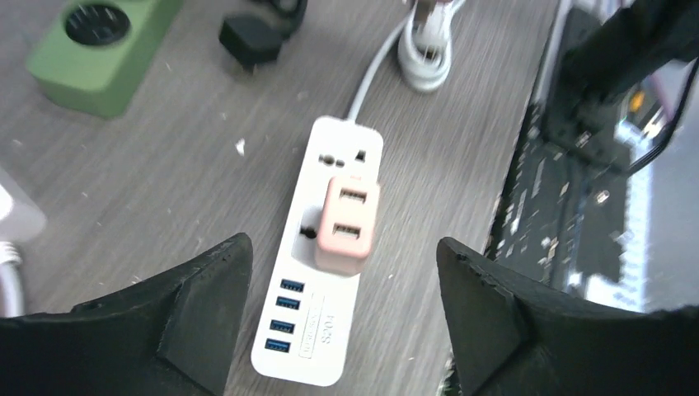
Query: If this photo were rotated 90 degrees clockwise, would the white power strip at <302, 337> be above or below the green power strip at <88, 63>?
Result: below
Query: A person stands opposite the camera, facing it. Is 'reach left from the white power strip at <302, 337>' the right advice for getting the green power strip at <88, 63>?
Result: no
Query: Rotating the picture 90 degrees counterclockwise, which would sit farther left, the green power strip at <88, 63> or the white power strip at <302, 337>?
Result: the green power strip
